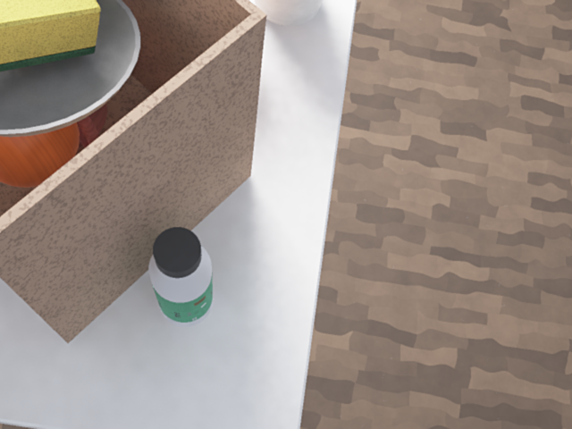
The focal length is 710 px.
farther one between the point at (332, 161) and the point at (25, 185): point at (332, 161)
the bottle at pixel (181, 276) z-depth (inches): 17.6
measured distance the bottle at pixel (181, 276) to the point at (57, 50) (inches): 6.3
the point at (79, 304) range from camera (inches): 19.6
